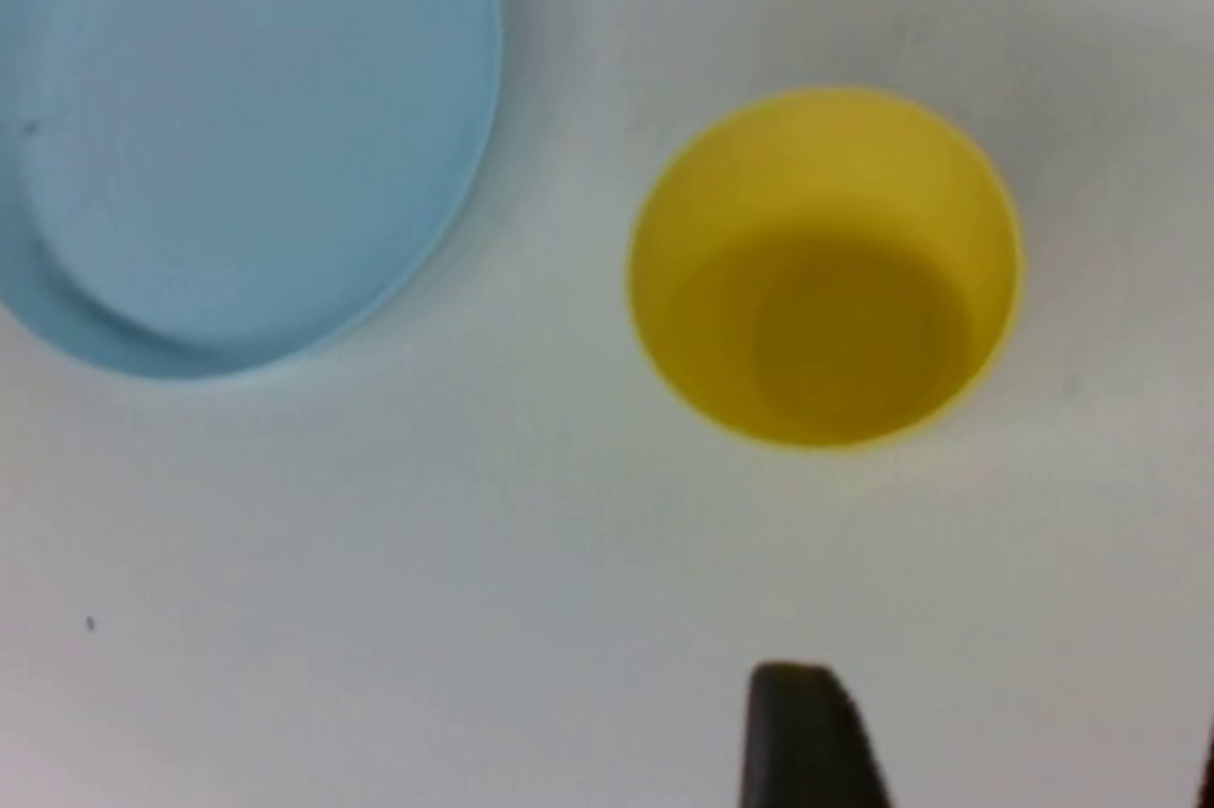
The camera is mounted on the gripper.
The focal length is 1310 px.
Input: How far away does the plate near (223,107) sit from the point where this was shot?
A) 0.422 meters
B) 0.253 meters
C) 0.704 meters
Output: A
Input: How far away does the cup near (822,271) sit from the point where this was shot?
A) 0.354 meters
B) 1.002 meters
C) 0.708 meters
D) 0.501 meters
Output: A
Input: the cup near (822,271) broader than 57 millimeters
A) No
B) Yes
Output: B
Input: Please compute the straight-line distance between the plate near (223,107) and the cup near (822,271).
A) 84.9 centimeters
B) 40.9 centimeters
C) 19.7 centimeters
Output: C
